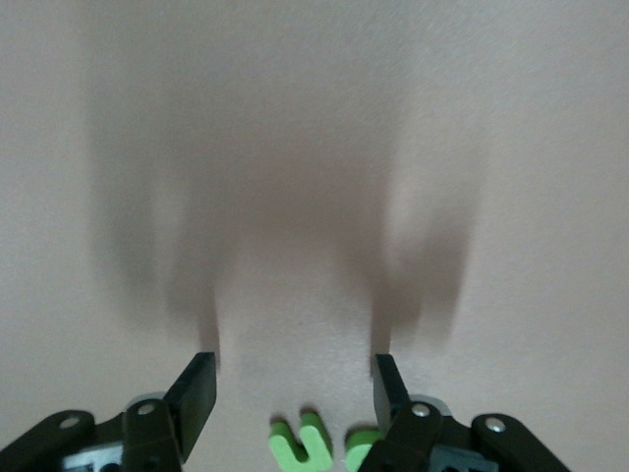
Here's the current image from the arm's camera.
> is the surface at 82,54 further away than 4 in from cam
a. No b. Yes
b.
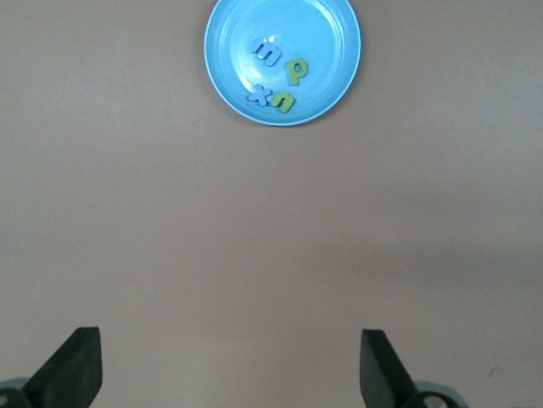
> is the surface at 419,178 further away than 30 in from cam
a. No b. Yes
a.
